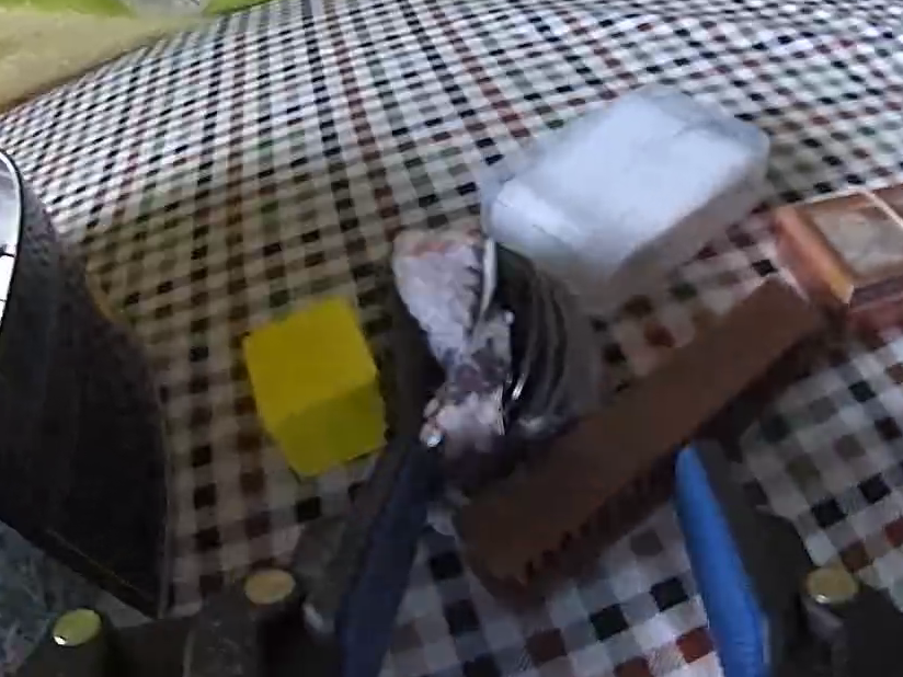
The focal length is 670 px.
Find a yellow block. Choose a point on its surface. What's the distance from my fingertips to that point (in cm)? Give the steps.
Where the fingertips would meet: pixel (547, 464), depth ≈ 13.1 cm
Yellow block: pixel (315, 379), depth ≈ 14.1 cm
Forward = object depth − fingertip depth = 14.1 − 13.1 = 1.0 cm
Right of the fingertips ≈ -5.1 cm
Down from the fingertips ≈ -1.5 cm
Distance = √(forward² + right² + down²) = √(1.0² + (-5.1)² + (-1.5)²) = 5.4 cm
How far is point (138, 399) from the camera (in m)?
0.151
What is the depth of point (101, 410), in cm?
12.6
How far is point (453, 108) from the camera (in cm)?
26.4
